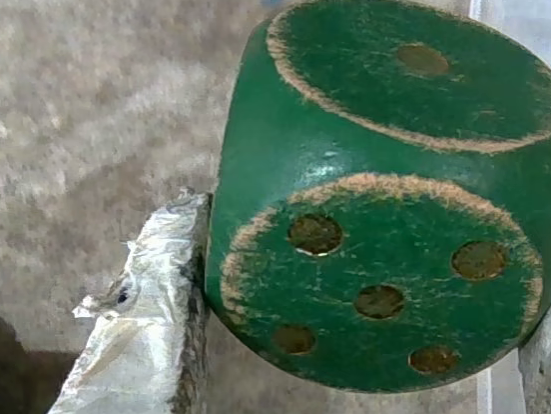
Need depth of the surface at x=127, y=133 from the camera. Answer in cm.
about 54cm

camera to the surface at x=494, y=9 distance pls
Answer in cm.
about 51cm

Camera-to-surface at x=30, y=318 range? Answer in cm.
about 55cm

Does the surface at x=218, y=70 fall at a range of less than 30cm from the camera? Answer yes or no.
no

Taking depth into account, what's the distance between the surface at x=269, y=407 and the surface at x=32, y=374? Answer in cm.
about 21cm

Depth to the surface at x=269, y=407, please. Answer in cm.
about 54cm

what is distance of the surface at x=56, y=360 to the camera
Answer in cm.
about 55cm

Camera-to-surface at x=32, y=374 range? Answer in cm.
about 55cm

